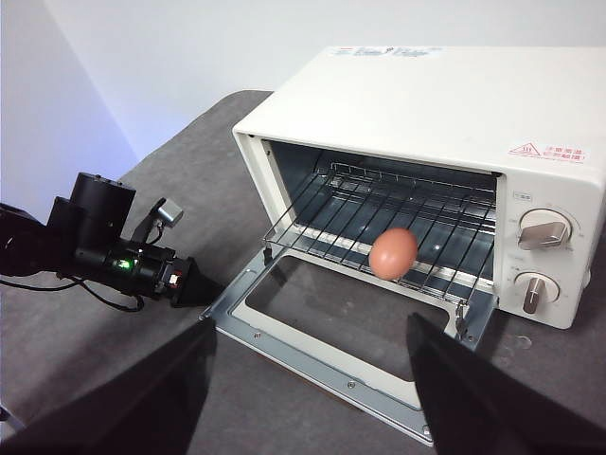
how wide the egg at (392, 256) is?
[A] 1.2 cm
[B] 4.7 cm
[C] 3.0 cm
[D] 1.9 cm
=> B
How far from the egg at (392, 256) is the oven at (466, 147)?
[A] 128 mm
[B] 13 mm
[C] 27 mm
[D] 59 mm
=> A
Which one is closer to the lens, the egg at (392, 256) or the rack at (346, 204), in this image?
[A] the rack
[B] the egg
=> B
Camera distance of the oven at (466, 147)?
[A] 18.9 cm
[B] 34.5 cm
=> B
